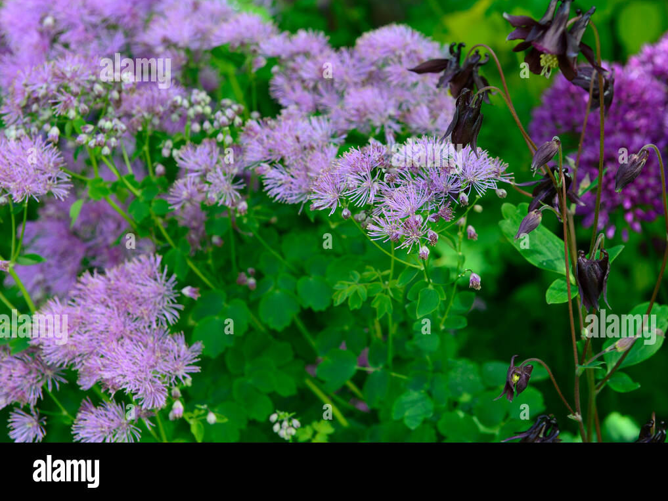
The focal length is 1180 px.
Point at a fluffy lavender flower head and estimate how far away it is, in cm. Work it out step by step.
Location: (406, 186)
Edges: (311, 196), (509, 176)
Size in the image = sqrt((509 - 311)^2 + (196 - 176)^2) = 199 px
Actual size: about 7.8 cm
Distance = focal length * actual size / size in the image = 1180 * 7.8 / 199 = 46.3 cm
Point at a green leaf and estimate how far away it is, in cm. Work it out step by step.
Location: (535, 241)
Edges: (501, 208), (574, 281)
Size in the image = sqrt((574 - 501)^2 + (281 - 208)^2) = 103 px
Actual size: about 4.1 cm
Distance = focal length * actual size / size in the image = 1180 * 4.1 / 103 = 47.0 cm
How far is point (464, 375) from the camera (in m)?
0.530
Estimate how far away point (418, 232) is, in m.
0.454
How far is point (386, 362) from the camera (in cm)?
53.2
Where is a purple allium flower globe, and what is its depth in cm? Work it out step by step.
Location: (618, 136)
Edges: (603, 63), (635, 230)
Size in the image = sqrt((635 - 603)^2 + (230 - 63)^2) = 170 px
Actual size: about 8.2 cm
Distance = focal length * actual size / size in the image = 1180 * 8.2 / 170 = 56.9 cm
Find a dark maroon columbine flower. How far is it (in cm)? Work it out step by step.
Location: (552, 38)
Edges: (512, 31), (592, 50)
Size in the image = sqrt((592 - 512)^2 + (50 - 31)^2) = 82 px
Actual size: about 3.0 cm
Distance = focal length * actual size / size in the image = 1180 * 3.0 / 82 = 43.2 cm
